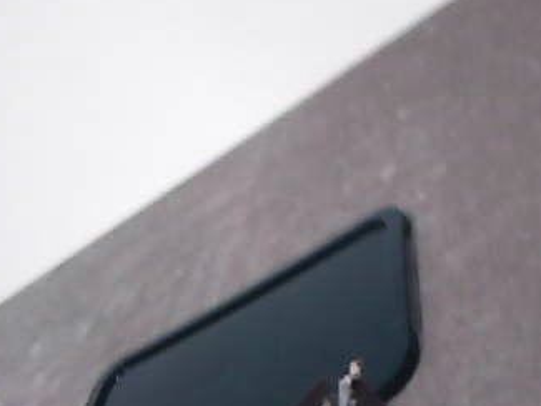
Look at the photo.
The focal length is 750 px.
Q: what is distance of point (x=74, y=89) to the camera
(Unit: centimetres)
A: 84.2 cm.
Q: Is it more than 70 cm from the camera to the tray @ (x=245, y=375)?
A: No.
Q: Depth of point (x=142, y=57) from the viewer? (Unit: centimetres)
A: 81.5 cm.
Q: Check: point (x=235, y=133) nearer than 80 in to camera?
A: Yes.
